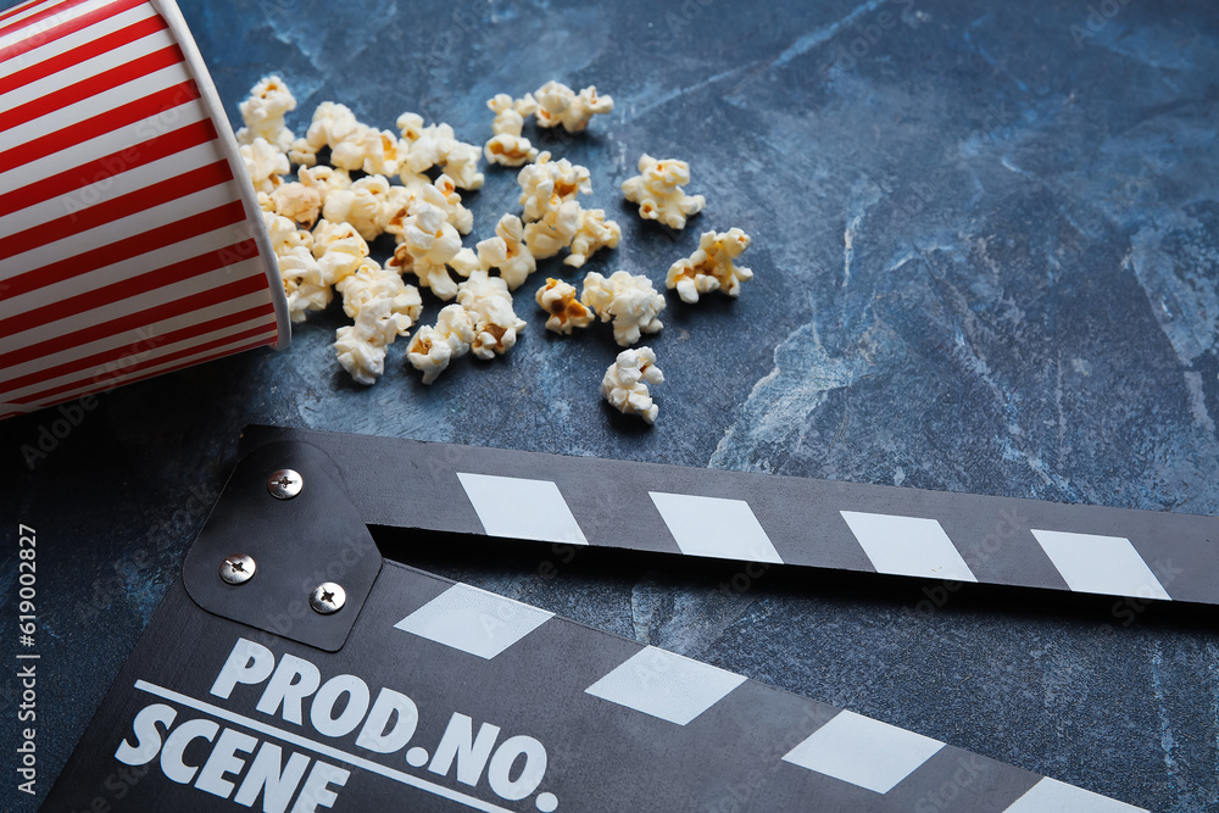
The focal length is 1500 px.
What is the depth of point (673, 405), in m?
0.450
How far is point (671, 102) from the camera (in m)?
0.515
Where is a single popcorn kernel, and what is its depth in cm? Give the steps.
Pixel: (379, 290)
Opposite edges: (344, 278), (419, 311)
Size in the image = √((419 - 344)² + (311 - 278)²) = 82 px
Physical size ≈ 2.5 cm
Depth = focal length × physical size / size in the image = 1500 × 2.5 / 82 = 45.7 cm
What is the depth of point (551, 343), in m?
0.460
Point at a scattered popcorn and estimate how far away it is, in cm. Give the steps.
Pixel: (428, 249)
Opposite edges: (418, 200), (438, 296)
Size in the image = √((438 - 418)² + (296 - 200)²) = 98 px
Physical size ≈ 3.0 cm
Depth = focal length × physical size / size in the image = 1500 × 3.0 / 98 = 45.9 cm
